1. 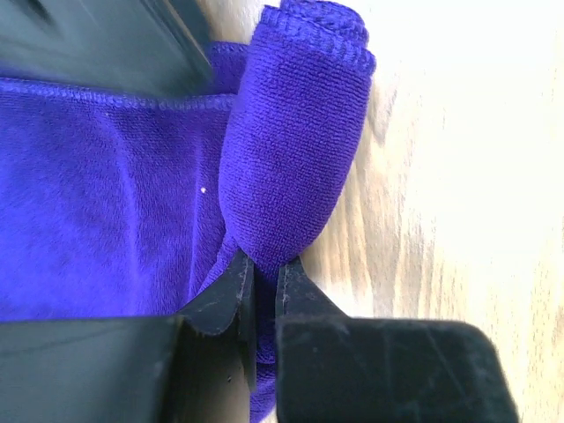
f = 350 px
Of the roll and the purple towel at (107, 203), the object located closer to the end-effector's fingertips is the roll.
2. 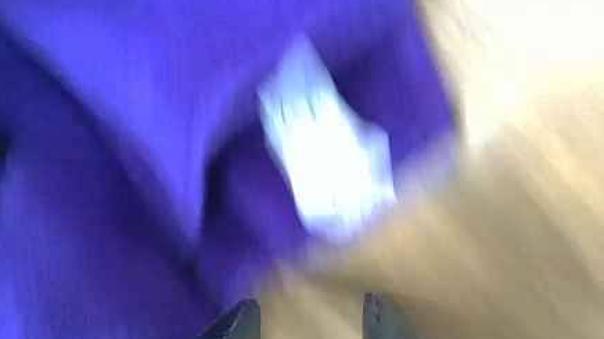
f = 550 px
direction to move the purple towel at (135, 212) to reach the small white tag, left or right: right
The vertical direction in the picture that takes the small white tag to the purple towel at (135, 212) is down.
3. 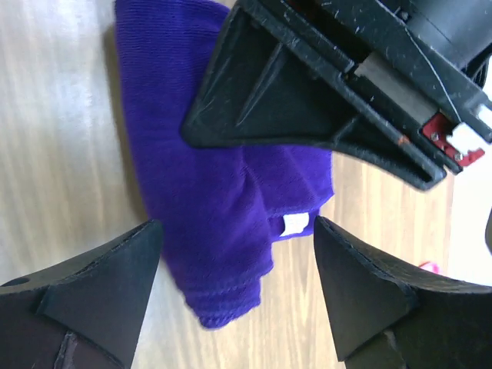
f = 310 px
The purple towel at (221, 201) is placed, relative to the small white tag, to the left in this shot.
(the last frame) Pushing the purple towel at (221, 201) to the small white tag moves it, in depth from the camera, farther
